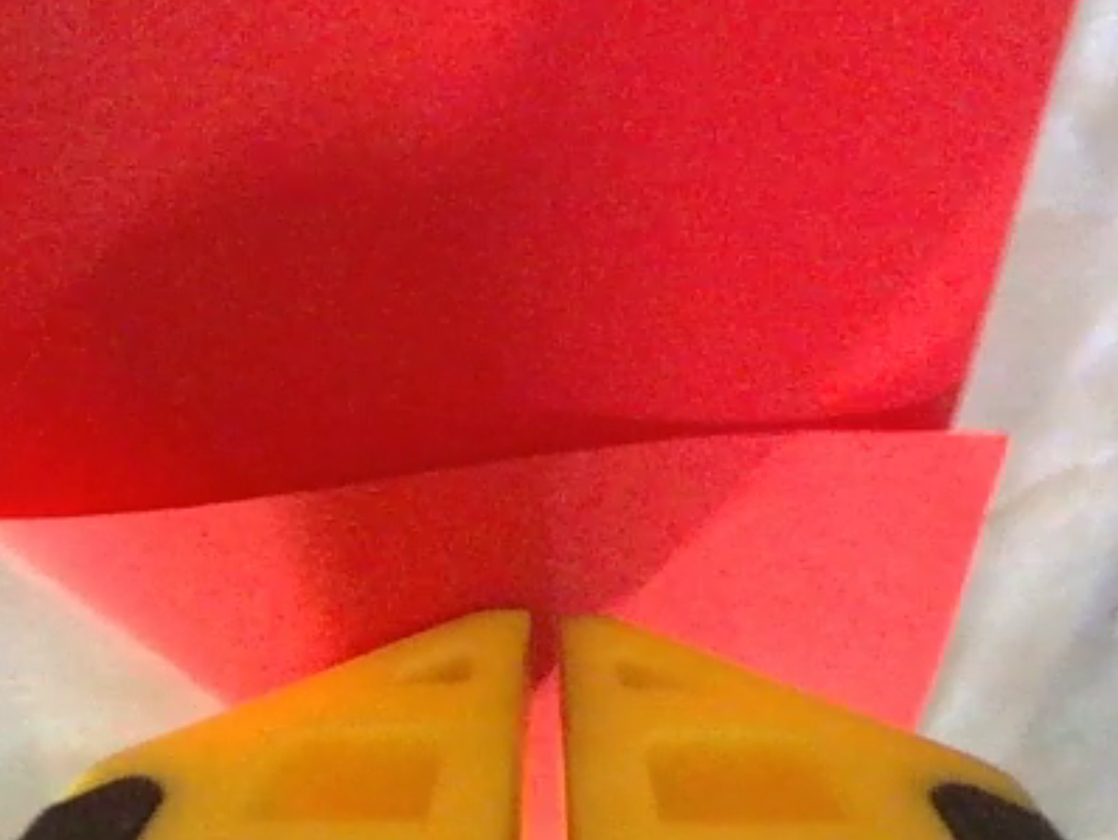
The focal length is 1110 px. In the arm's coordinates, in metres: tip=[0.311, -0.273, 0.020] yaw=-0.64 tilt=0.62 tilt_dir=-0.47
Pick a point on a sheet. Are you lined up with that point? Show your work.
Sheet: at (501, 60)
Spot straight below the gripper: (514, 636)
Gap right in the picture ≈ -0.002 m
Gap up in the picture ≈ 0.051 m
Picture right, in the arm's axes = (cos(yaw), sin(yaw)) = (cos(-0.64), sin(-0.64)) = (0.802, -0.597)
Picture up, in the arm's axes = (-sin(yaw), cos(yaw)) = (0.597, 0.802)
Move = gap right × picture right + gap up × picture up = -0.002 × (0.802, -0.597) + 0.051 × (0.597, 0.802) = (0.029, 0.042) m
Target = tip + move = (0.311, -0.273) + (0.029, 0.042) = (0.340, -0.231) m
Distance to move = √(0.029² + 0.042²) = 0.051 m
Lined up (within 0.02 m)? 0.051 ≥ 0.02, so no
